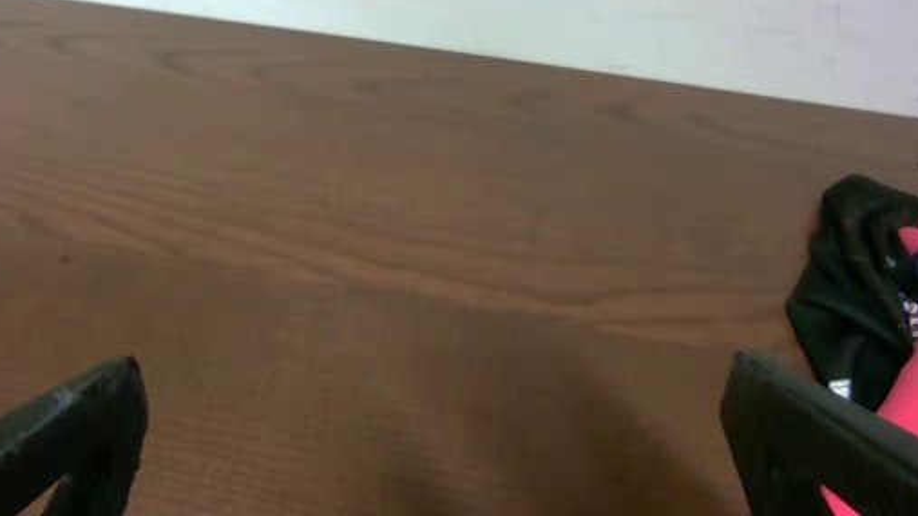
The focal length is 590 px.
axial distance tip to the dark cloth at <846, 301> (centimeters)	21.3
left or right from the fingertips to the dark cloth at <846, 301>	right
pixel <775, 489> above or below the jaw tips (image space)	below
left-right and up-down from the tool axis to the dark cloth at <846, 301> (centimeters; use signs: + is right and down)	[24.3, 13.1]
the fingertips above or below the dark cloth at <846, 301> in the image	below
